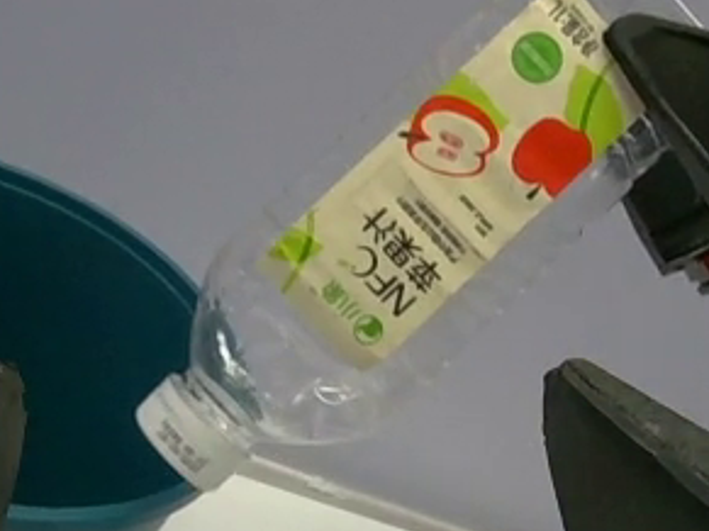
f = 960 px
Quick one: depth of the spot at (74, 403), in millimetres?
About 515 mm from the camera.
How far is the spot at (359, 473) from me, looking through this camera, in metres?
Maybe 0.913 m.
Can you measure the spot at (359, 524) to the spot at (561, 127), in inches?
I'd say 24.8 in.
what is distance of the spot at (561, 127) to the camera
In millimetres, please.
It's 301 mm away.
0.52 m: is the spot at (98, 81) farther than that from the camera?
Yes
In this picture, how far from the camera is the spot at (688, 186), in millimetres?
About 369 mm from the camera.
